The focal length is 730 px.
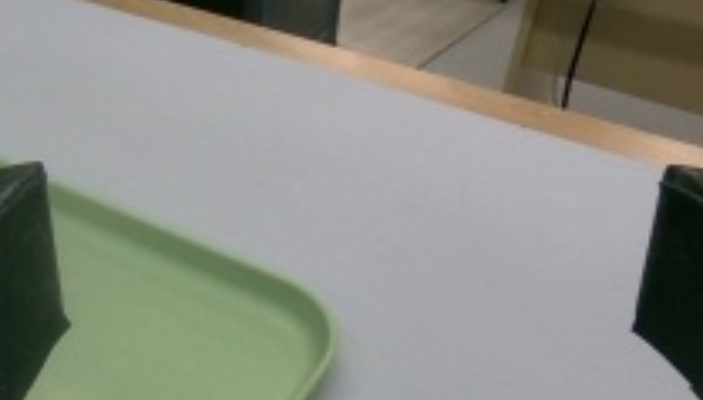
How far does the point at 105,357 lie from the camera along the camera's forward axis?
23.7 centimetres

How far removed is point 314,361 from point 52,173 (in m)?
0.175

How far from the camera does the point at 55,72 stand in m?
0.438

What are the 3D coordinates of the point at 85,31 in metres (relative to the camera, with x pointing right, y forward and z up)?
(-0.185, 0.503, 0.117)

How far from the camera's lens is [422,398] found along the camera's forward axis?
24.5 centimetres

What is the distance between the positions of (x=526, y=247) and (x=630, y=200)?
8.4 centimetres

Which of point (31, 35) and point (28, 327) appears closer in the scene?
point (28, 327)

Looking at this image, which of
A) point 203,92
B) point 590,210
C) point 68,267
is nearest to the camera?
point 68,267

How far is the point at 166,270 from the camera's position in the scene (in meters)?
0.280

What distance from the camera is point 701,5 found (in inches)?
53.19

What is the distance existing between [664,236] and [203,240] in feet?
0.760

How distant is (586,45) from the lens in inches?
57.38

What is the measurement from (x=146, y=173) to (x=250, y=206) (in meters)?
0.057

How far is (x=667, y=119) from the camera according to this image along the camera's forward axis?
1455mm

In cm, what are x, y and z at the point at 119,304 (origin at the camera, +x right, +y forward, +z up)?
(-8.5, 26.2, -3.8)

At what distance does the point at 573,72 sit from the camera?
1.481m

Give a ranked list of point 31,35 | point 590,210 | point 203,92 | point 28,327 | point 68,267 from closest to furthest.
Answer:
point 28,327, point 68,267, point 590,210, point 203,92, point 31,35

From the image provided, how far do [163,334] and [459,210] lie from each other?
0.163m

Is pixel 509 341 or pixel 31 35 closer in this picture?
pixel 509 341

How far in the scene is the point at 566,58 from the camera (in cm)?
148.5

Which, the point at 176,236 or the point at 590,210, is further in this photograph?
the point at 590,210

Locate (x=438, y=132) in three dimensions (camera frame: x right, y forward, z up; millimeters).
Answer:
(50, 432, 39)

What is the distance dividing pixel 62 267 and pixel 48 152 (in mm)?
102
